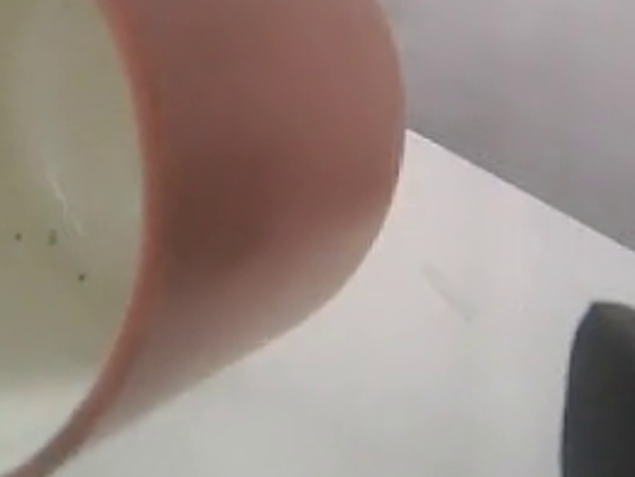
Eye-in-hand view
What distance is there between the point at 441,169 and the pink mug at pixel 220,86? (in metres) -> 0.450 m
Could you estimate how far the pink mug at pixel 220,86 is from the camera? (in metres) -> 0.143 m
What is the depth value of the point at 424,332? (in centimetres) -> 51.2 cm
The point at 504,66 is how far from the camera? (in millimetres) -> 674 mm
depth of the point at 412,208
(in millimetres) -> 558 mm
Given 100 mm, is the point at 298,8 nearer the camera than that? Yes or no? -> no
